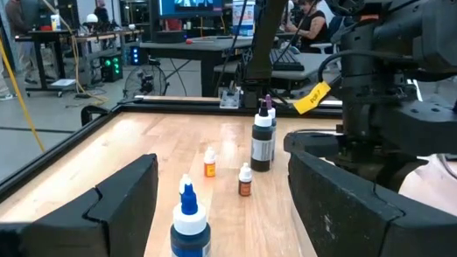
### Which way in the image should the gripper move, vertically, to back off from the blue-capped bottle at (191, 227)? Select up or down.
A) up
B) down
A

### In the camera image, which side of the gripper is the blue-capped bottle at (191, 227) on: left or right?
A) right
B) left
B

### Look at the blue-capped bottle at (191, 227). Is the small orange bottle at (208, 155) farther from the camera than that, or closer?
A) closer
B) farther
B

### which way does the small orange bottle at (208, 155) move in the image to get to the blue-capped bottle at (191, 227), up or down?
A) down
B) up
A

